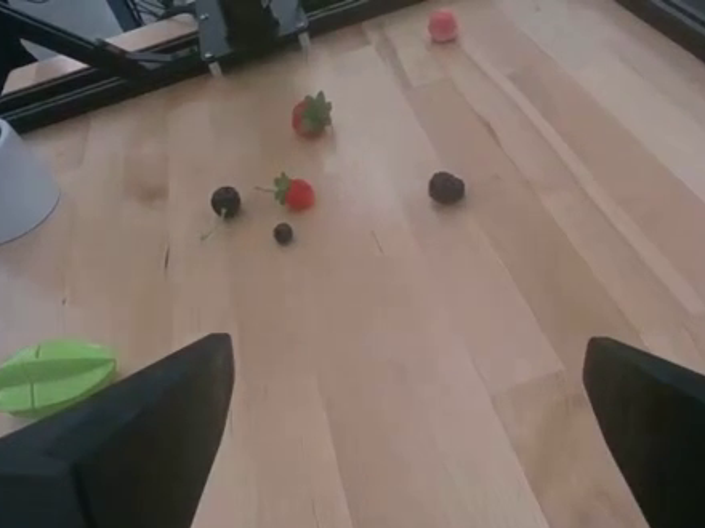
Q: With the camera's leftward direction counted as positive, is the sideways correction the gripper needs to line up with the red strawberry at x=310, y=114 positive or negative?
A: positive
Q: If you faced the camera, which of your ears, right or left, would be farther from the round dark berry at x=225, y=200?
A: left
